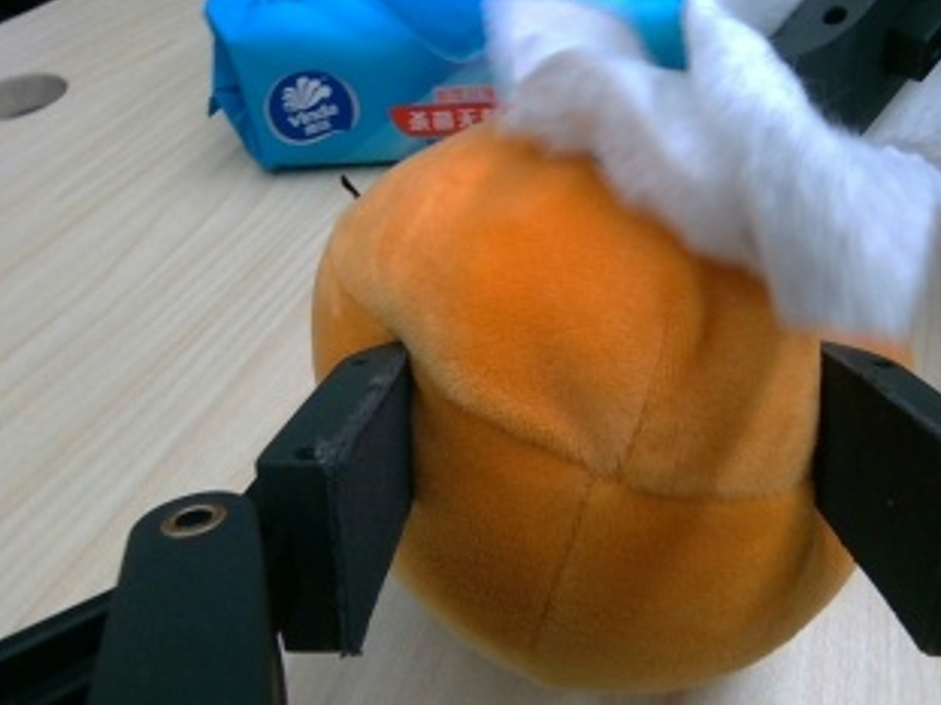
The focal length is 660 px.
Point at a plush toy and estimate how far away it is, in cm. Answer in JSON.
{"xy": [621, 552], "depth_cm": 8.1}
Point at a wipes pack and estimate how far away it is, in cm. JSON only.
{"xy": [352, 77], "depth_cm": 25.4}
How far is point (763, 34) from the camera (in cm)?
8.2
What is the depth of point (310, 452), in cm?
6.7
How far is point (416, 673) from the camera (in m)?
0.15
